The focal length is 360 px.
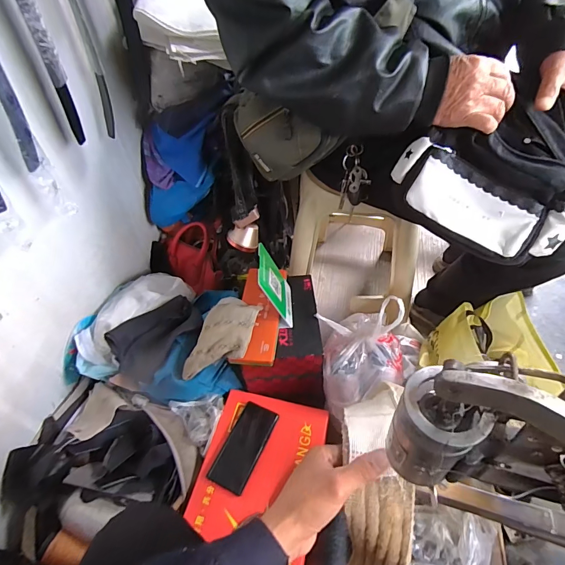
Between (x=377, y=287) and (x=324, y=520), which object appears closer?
(x=324, y=520)

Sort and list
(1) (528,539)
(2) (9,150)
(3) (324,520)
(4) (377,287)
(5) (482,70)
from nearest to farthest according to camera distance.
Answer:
(3) (324,520), (5) (482,70), (2) (9,150), (1) (528,539), (4) (377,287)

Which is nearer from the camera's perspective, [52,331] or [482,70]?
[482,70]

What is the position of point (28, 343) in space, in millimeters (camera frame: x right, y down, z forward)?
(-458, 109, 659)

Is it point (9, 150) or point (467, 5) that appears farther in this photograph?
point (9, 150)

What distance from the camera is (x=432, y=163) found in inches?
20.15

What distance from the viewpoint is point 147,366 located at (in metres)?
0.74

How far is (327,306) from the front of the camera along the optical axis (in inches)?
41.23

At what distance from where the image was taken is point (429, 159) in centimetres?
51.2

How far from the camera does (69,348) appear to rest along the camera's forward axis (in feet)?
2.44

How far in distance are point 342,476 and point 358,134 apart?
448 mm

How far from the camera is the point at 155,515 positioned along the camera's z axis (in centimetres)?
38.6

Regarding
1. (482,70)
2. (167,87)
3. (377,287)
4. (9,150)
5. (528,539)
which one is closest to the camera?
(482,70)

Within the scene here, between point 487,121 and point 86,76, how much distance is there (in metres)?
0.73

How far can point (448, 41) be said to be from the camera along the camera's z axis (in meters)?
0.50

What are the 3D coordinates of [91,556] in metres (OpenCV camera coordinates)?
(-0.190, 0.273, 0.364)

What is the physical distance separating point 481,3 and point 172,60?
1.817 feet

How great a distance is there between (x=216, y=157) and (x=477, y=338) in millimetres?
680

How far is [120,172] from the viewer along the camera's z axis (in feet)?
2.79

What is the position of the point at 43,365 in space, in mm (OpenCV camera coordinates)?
(-452, 158, 692)

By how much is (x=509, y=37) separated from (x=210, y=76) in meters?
0.57

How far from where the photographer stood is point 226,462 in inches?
26.35

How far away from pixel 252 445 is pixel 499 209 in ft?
1.91
